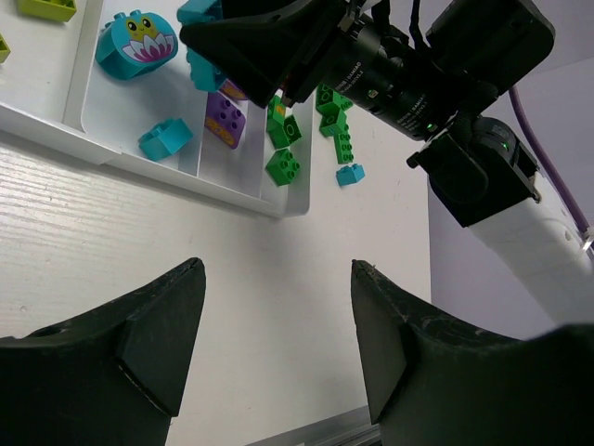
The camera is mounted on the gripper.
Input: If the aim is to nudge the purple brick at column 225, row 120 so it ends up further from the green brick at column 332, row 124, should the gripper contact the purple brick at column 225, row 120 on its left or right side from the camera's perspective?
Output: right
Input: If the image were wrongly displayed as its mirror image, which way would one look from the green brick at column 332, row 124 to find the purple brick at column 225, row 120, left or right?
Output: right
Input: After turning this image 90 degrees to the right, is the tray at column 60, row 102 in the bottom or top half?
Output: top
